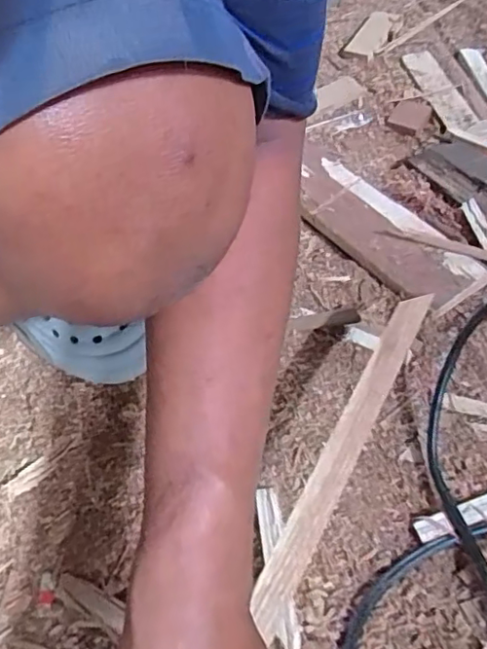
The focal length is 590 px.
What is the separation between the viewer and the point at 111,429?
1.610 feet

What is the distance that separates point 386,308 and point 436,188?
16.6 centimetres

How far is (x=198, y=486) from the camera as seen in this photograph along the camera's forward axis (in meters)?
0.286

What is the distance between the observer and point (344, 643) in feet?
1.352

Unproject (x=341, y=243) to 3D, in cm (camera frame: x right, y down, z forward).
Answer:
(9.7, -8.4, 59.4)

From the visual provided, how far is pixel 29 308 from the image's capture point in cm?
20.1

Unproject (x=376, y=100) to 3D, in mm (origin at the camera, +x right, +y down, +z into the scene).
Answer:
(169, -287, 726)

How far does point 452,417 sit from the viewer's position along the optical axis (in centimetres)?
49.5

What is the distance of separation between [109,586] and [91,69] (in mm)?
394

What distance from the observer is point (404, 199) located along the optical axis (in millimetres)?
613

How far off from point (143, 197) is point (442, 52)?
77.0 cm

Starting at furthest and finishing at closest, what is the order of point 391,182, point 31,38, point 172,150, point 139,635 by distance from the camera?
point 391,182 > point 139,635 > point 172,150 > point 31,38

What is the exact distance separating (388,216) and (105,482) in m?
0.359

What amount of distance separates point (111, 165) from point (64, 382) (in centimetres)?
39.1

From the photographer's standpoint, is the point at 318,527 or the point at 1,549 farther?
the point at 1,549

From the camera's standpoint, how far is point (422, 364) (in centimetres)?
51.8

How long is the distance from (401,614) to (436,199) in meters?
0.380

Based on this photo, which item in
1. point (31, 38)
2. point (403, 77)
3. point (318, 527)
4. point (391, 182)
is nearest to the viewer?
point (31, 38)

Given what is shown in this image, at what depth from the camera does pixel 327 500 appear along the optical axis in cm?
38.8

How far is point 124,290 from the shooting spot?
183mm

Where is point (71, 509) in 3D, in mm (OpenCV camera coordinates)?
(-130, 135, 464)

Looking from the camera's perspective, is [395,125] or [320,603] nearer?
[320,603]

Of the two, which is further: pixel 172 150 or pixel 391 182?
pixel 391 182
